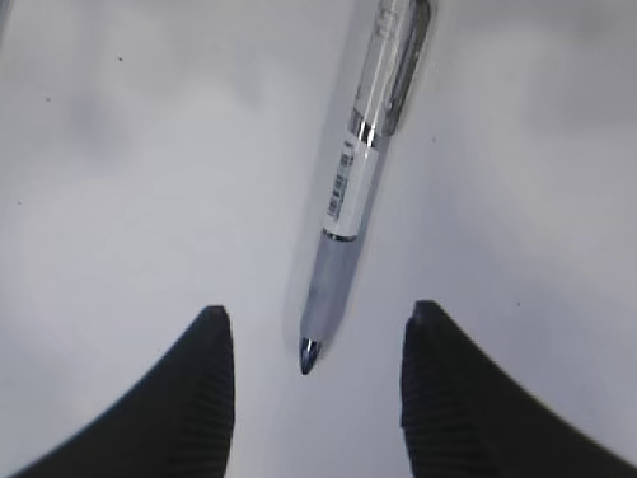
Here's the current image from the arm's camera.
<question>Along the gripper's forward direction, how far do the fingertips have left to the pen @ column 402, row 17? Give it in centimeters. No need to be exact.</question>
<answer>approximately 9 centimetres</answer>
<question>Please report the up or down distance, in the wrist camera image, between the gripper's pointing line and the pen @ column 402, row 17. Give it in centimeters. No need to be exact.</question>
<answer>4 centimetres up</answer>
<question>Where does the pen @ column 402, row 17 sit laterally compared with the fingertips? Give it in centimeters. No need to be exact.</question>
<answer>3 centimetres to the right</answer>
